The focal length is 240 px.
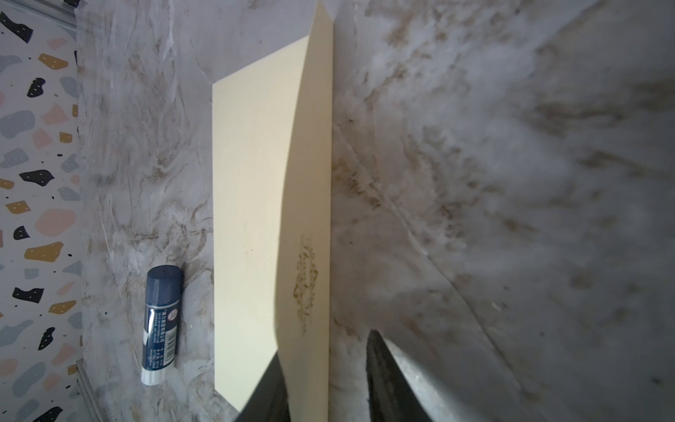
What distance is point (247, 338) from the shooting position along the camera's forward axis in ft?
0.512

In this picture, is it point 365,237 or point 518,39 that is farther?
point 365,237

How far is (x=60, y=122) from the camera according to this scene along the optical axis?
52.2 cm

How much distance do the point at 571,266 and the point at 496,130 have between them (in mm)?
43

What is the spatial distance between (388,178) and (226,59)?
0.490 ft

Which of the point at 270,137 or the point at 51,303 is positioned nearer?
the point at 270,137

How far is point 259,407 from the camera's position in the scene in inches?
2.38

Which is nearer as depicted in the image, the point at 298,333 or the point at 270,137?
the point at 298,333

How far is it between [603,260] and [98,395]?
0.694 meters

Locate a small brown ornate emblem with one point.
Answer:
[304, 285]

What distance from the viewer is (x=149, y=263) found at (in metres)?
0.267

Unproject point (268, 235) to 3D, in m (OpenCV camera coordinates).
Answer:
(-0.038, 0.015, 0.143)

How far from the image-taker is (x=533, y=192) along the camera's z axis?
72mm

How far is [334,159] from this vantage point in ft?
0.379

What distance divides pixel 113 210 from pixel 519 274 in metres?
0.474

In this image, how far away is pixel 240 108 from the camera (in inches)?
6.13

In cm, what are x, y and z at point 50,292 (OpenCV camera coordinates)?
(-62.6, 17.4, 52.6)

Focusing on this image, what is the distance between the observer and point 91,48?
1.346 ft
